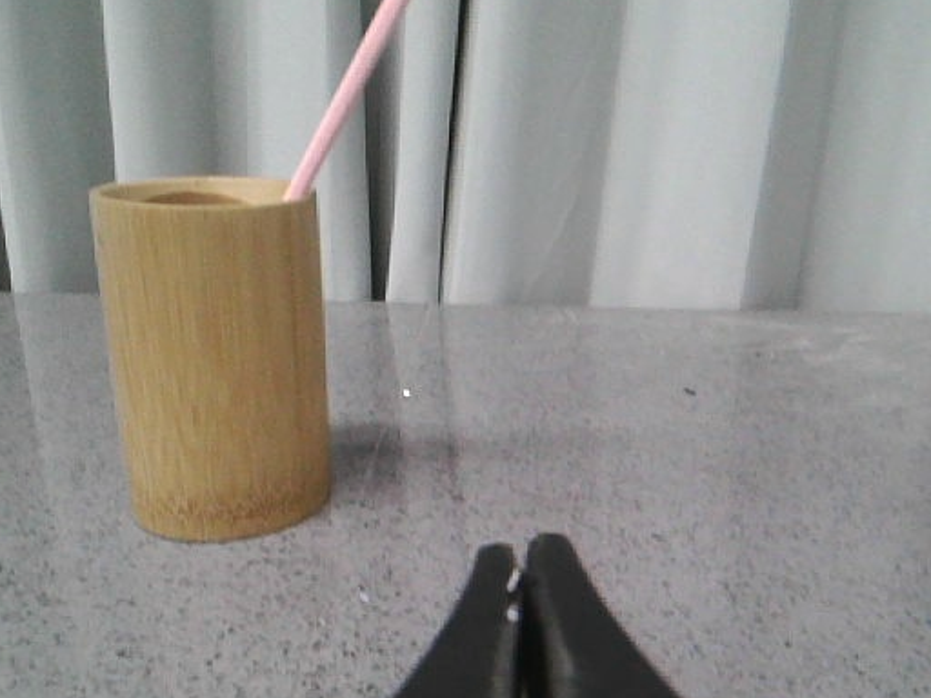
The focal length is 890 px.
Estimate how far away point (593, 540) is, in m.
0.35
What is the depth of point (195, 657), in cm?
27.9
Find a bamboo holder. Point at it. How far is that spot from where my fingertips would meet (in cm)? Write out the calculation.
Where the fingertips would meet: at (541, 608), depth: about 11.7 cm
Bamboo holder: at (210, 264), depth: about 30.5 cm
Forward = object depth - fingertip depth = 30.5 - 11.7 = 18.8 cm
Right of the fingertips: about -10.8 cm
Down from the fingertips: about -6.5 cm
Total distance = sqrt(forward^2 + right^2 + down^2) = sqrt(18.8^2 + (-10.8)^2 + (-6.5)^2) = 22.6 cm
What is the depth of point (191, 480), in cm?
33.2
